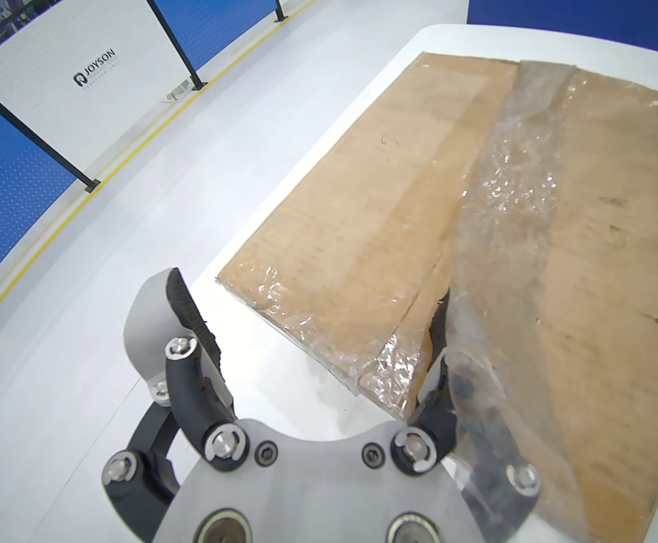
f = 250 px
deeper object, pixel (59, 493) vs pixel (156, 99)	pixel (156, 99)
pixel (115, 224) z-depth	1.65 meters
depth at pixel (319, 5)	2.83 meters
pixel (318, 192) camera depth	0.17 meters
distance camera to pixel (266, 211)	0.42 meters
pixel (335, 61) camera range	2.06 meters
